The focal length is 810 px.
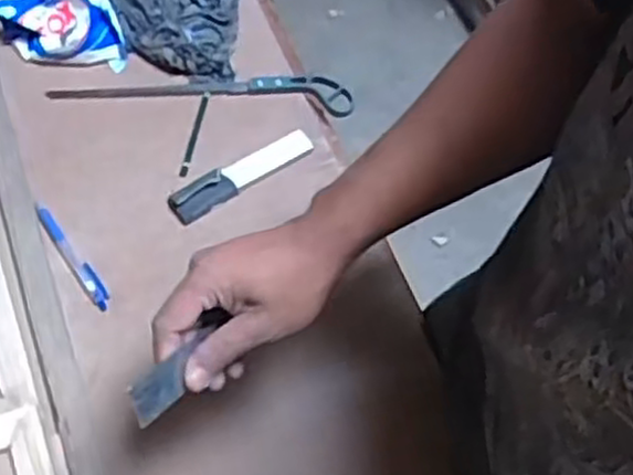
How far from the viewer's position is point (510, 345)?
43.7cm

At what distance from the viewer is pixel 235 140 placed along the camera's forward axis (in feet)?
2.805

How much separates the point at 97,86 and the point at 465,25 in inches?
55.60

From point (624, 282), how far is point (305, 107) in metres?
0.570

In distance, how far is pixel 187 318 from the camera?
52.6 centimetres

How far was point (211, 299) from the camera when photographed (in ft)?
1.738

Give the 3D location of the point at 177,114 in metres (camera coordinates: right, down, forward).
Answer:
(-0.152, -0.135, 0.877)

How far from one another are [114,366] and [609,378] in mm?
497

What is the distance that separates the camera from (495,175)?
55.3 cm

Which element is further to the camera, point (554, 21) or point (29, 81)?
point (29, 81)

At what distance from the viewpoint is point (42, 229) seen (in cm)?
79.3

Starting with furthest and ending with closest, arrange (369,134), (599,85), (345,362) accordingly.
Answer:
(369,134) > (345,362) > (599,85)

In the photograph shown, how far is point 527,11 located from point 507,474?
27.5 cm

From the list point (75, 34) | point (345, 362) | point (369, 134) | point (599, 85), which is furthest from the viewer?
point (369, 134)

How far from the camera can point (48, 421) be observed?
0.692 meters

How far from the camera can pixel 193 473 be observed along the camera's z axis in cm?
69.5

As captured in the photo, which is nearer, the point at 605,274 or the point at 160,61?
the point at 605,274

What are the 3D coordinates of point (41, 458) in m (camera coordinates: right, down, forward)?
(-0.223, 0.180, 0.641)

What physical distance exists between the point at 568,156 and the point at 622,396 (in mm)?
158

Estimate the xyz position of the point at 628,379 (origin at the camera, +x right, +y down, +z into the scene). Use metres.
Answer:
(0.116, 0.053, 0.313)

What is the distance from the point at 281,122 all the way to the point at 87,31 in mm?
232

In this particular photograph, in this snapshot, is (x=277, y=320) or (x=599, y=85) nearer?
(x=599, y=85)

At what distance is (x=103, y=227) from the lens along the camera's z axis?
800 millimetres
